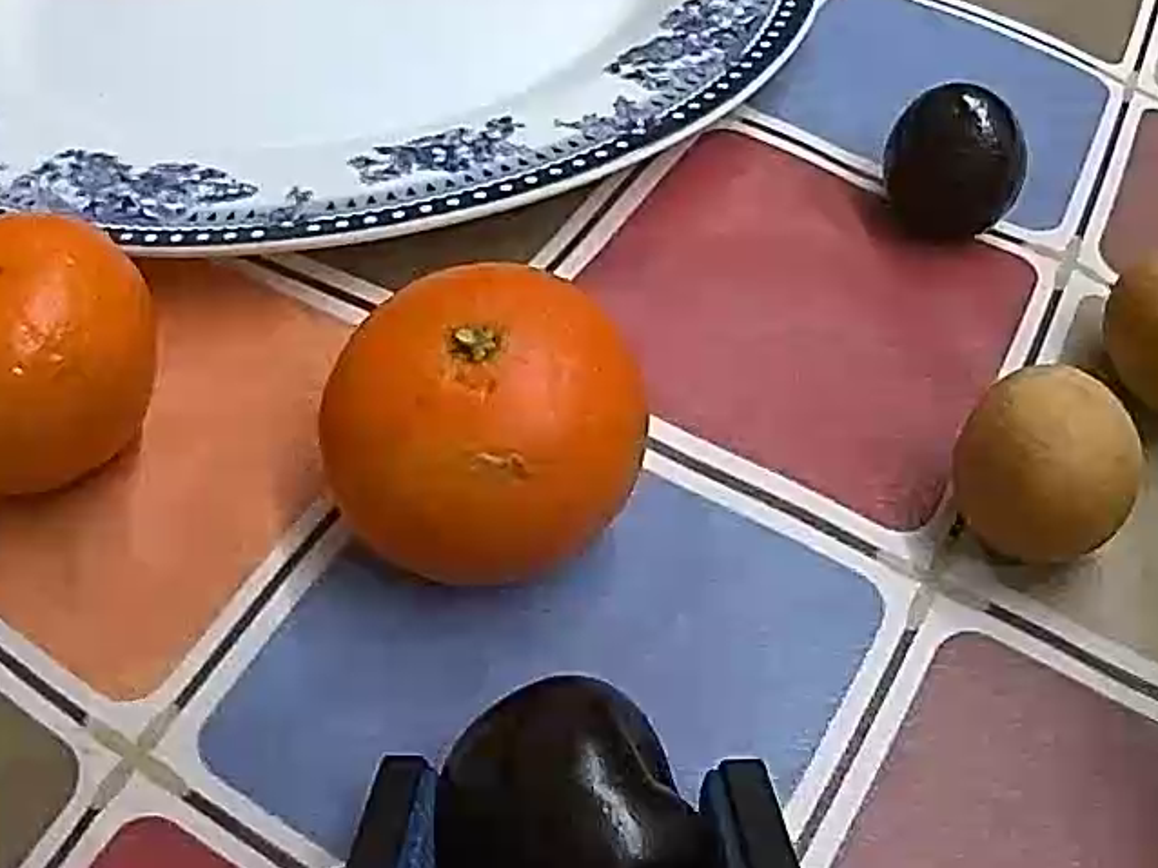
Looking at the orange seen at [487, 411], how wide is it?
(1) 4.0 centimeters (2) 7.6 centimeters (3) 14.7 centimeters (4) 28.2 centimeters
1
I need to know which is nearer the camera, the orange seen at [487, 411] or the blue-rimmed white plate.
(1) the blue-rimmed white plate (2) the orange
2
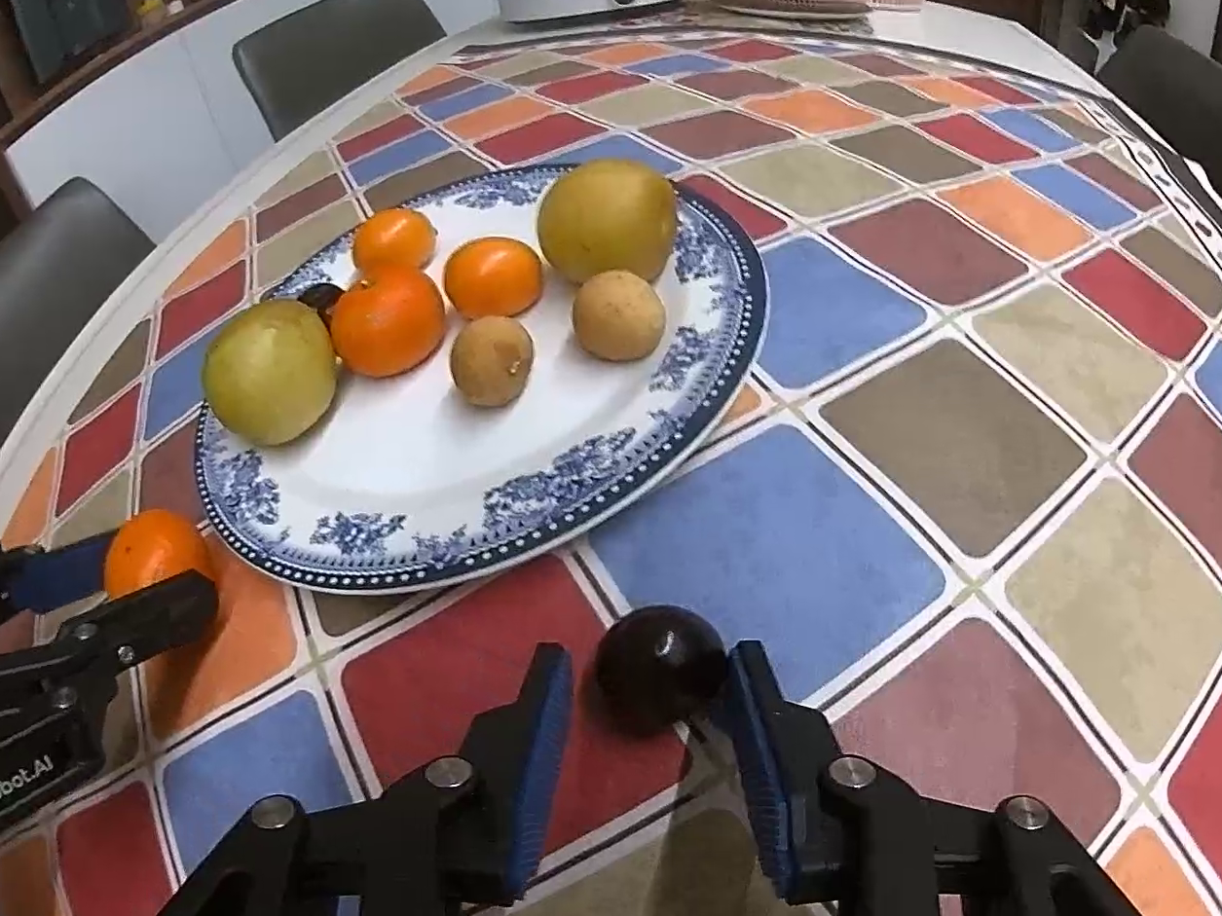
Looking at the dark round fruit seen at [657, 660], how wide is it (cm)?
2.6 centimeters
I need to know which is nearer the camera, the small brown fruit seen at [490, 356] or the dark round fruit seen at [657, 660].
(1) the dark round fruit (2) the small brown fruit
1
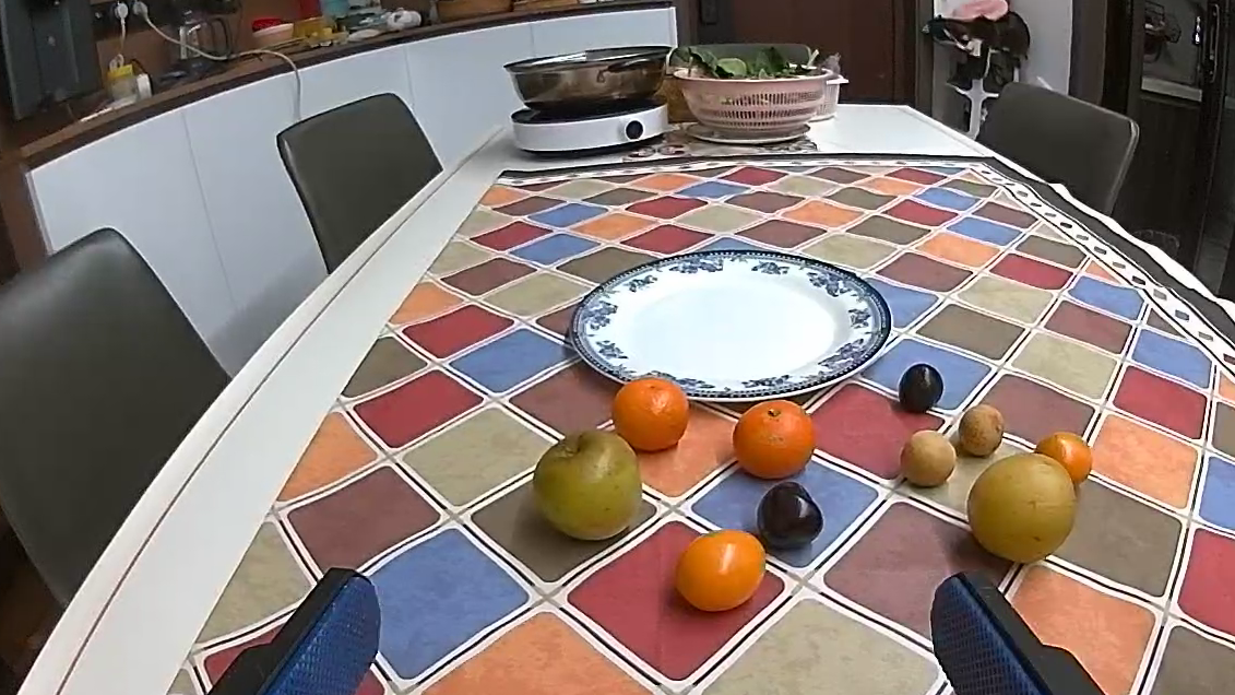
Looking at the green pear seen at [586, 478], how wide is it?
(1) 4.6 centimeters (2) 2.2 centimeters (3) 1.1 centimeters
1
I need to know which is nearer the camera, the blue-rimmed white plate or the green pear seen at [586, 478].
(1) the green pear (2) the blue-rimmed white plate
1
